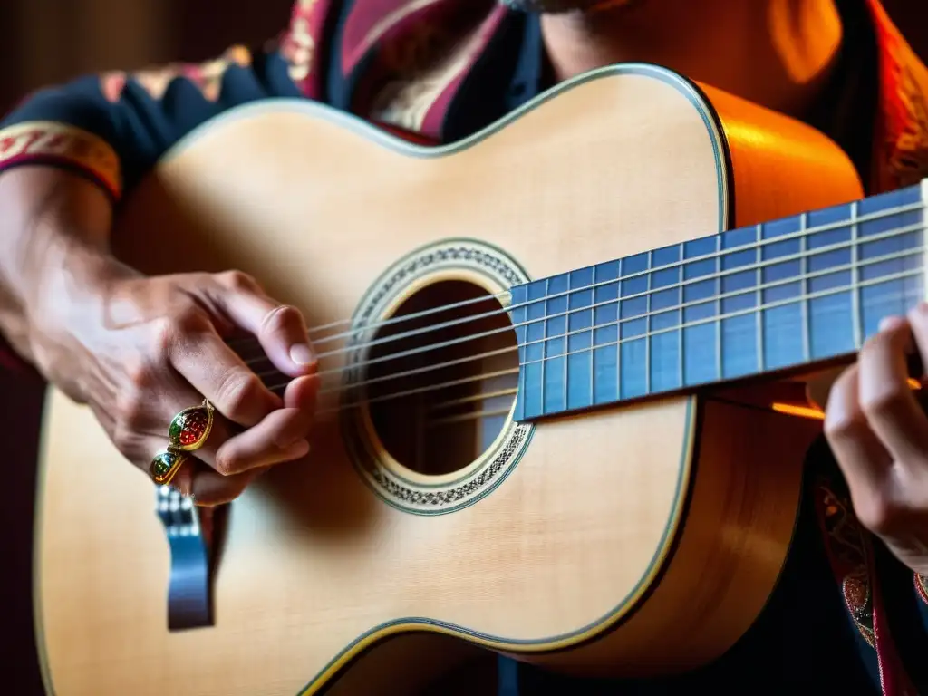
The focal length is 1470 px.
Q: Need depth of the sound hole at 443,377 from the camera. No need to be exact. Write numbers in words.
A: seventy-three centimetres
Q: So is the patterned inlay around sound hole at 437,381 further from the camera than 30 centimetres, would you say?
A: yes
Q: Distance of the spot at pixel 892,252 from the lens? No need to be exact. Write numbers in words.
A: fifty centimetres
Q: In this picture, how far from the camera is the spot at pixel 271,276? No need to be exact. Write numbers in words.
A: seventy-four centimetres
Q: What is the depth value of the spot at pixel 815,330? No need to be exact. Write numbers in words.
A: fifty-two centimetres
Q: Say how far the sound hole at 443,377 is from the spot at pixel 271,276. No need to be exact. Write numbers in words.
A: ten centimetres
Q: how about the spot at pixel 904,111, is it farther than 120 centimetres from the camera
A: no
